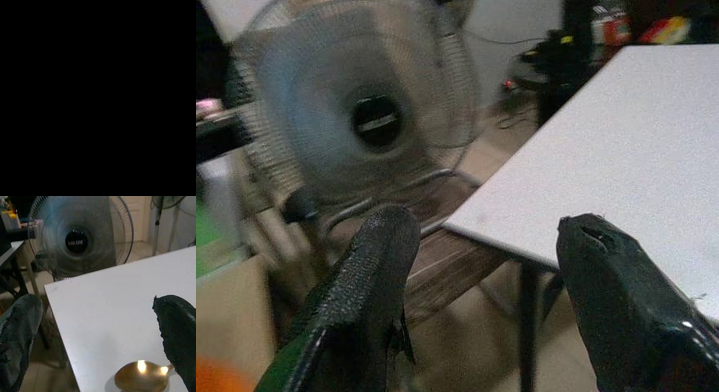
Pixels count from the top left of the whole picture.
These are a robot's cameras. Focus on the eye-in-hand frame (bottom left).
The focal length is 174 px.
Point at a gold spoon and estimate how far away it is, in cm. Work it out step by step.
Position in the image: (142, 375)
Edge pixels: (114, 375), (167, 375)
Apparent size = 167 - 114 = 53 px
Actual size: about 5.9 cm
Depth = focal length * actual size / apparent size = 174 * 5.9 / 53 = 19.4 cm
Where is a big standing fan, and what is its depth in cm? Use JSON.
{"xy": [80, 232], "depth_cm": 70.1}
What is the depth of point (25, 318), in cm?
8.1
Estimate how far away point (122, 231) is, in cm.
71.3
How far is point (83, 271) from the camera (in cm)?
83.5
